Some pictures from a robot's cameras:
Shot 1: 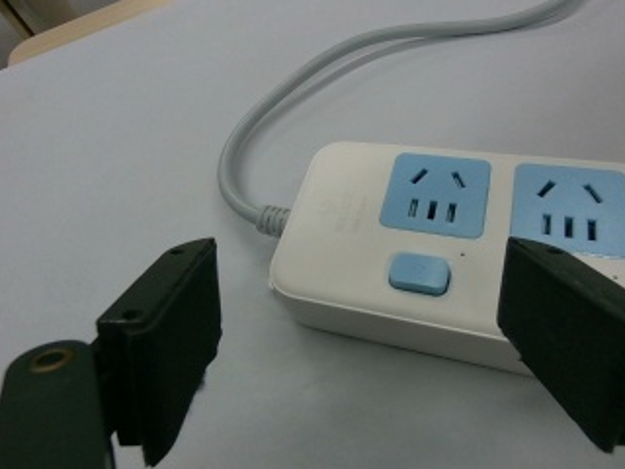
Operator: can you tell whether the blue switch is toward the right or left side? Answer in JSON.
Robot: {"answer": "right"}
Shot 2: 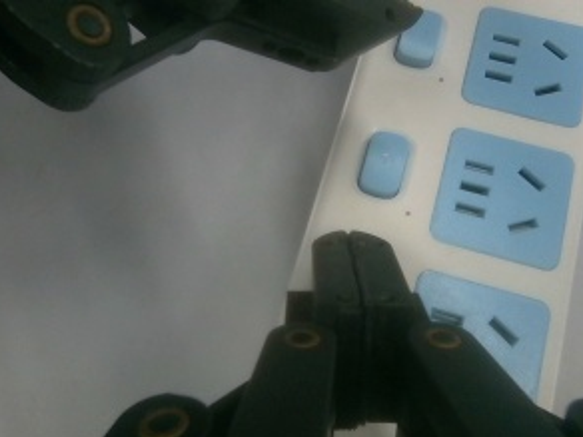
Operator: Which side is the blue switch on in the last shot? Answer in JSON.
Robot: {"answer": "right"}
